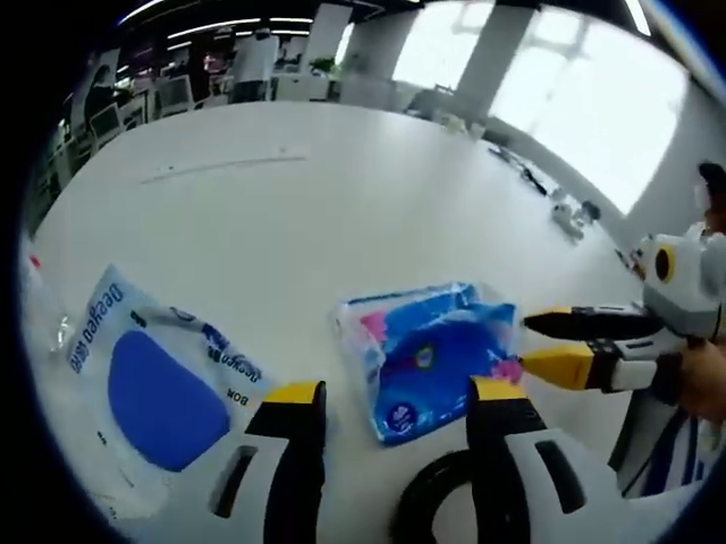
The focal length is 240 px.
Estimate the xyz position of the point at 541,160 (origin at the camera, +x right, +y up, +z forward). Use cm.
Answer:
(144.2, 110.0, 168.3)

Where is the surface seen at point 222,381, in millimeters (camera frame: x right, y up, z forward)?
(-99, -62, 111)

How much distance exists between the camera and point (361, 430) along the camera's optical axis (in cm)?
12.4

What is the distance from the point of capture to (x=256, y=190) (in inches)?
9.69

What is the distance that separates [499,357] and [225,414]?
0.200 m

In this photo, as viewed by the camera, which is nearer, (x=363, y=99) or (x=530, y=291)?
(x=530, y=291)

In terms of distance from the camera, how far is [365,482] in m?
0.102

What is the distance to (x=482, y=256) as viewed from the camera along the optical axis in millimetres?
284

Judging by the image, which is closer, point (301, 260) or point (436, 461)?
point (436, 461)

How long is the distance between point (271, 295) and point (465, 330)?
148 millimetres

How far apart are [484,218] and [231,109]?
795 millimetres

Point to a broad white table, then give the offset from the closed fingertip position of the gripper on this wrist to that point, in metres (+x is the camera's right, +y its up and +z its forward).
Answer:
(342,215), offset (-0.045, 0.120, 0.130)

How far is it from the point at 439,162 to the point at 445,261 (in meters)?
0.352

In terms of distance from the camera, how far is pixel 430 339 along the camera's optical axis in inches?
6.20

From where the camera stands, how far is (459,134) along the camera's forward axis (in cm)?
95.3

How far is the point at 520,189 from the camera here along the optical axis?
60.1 centimetres

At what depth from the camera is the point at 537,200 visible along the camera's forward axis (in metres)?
0.611

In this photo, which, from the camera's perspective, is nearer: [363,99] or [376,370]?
[376,370]
